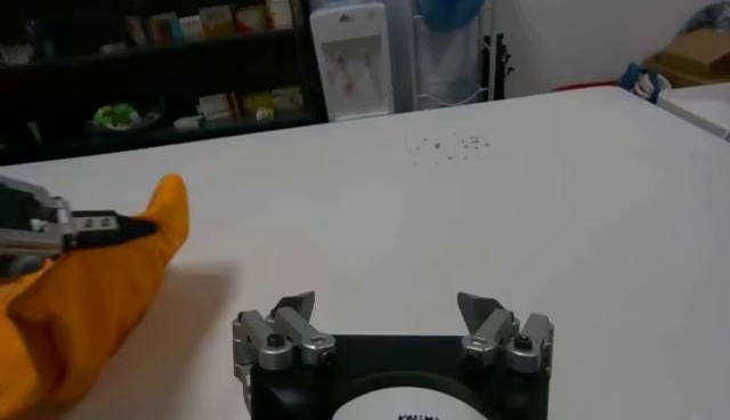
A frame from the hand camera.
Operator: What is the distance between the camera and the shirt at (103, 287)?
Robot: Approximately 25.6 centimetres.
Operator: Is pixel (207, 167) in front of pixel (222, 279), as seen from the camera? Reply YES or NO.
Robot: NO
Operator: In the actual world, the shirt at (103, 287) is how far from pixel (148, 348)?
Robot: It comes to 8.0 centimetres.
Operator: Determine whether pixel (410, 252) or pixel (412, 210) is closer to the camera.
Robot: Pixel (410, 252) is nearer the lens.
Operator: Between pixel (284, 160) and pixel (148, 348), which is nearer the lens?
Robot: Pixel (148, 348) sits closer.
Operator: Estimate how far pixel (284, 160) lies from pixel (222, 279) in the physical scene.
Robot: Around 25.2 centimetres.
